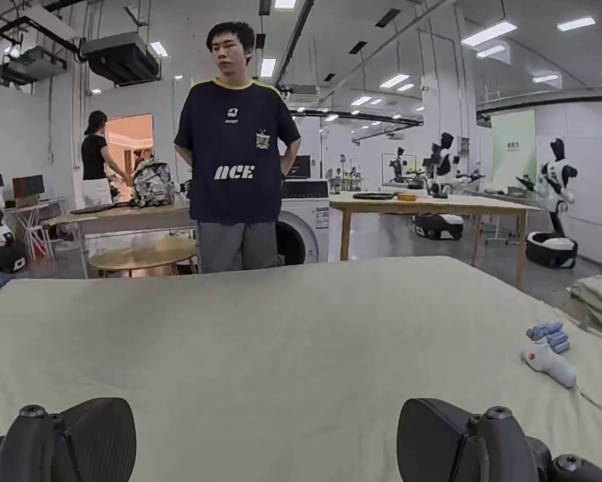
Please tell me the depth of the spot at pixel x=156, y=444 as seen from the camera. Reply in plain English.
From the lens, the spot at pixel x=156, y=444 is about 11.0 in away.

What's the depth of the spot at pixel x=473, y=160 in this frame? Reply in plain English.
The spot at pixel x=473, y=160 sits 232.7 in from the camera.

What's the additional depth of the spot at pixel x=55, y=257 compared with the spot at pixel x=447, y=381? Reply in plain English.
Depth-wise, the spot at pixel x=55, y=257 exceeds the spot at pixel x=447, y=381 by 108.9 in.

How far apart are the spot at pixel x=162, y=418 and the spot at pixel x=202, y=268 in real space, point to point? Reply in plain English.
The distance of the spot at pixel x=162, y=418 from the spot at pixel x=202, y=268 is about 35.7 in.

